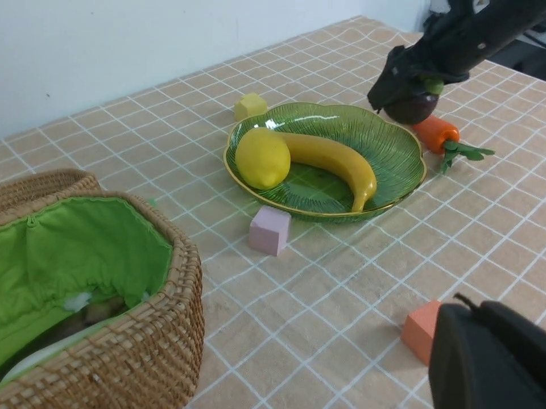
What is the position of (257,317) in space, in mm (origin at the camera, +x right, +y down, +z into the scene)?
(-15, 110, 500)

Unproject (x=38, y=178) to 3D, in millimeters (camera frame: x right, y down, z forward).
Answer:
(-253, -28, 556)

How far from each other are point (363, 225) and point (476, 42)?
0.782 feet

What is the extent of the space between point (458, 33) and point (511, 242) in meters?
0.259

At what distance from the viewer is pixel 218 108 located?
83.9cm

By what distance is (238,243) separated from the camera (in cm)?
58.1

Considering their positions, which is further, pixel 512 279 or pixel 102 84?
pixel 102 84

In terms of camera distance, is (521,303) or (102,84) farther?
(102,84)

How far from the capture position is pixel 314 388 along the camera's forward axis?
17.31 inches

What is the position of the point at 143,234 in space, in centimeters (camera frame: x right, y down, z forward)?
(-10.5, 2.5, 41.6)

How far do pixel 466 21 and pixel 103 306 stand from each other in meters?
0.415

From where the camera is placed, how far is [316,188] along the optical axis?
661mm

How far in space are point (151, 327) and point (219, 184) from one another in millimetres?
350

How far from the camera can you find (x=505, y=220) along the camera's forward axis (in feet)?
2.072

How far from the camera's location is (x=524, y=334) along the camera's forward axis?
97 millimetres

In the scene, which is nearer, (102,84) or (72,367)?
(72,367)

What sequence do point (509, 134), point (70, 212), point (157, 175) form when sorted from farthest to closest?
point (509, 134) > point (157, 175) > point (70, 212)

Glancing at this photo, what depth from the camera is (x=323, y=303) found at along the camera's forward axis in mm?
517

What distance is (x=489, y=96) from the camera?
0.906 m

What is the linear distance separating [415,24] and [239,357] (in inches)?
45.91

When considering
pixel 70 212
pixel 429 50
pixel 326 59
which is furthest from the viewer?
pixel 326 59

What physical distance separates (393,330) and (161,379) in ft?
0.758

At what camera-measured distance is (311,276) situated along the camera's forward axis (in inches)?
21.53
